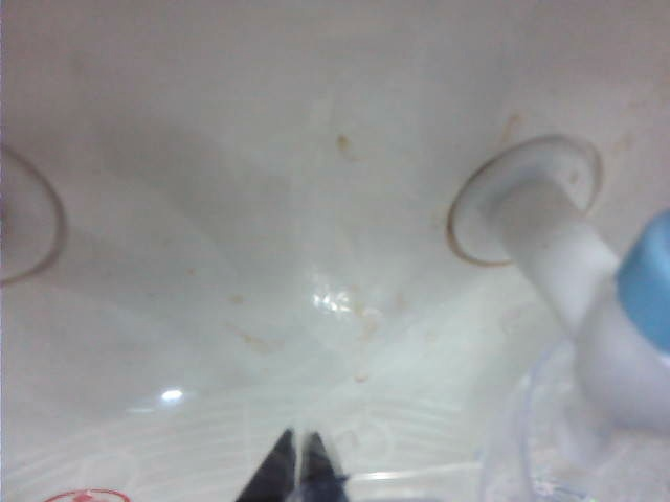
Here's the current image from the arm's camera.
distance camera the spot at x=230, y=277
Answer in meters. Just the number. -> 0.095
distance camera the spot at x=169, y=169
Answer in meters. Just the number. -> 0.077
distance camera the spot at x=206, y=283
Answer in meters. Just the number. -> 0.094
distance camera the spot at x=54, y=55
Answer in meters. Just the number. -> 0.063
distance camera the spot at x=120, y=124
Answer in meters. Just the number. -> 0.071
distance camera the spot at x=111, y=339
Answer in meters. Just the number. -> 0.098
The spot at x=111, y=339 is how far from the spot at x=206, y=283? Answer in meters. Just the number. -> 0.024
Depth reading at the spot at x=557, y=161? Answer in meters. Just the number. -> 0.094
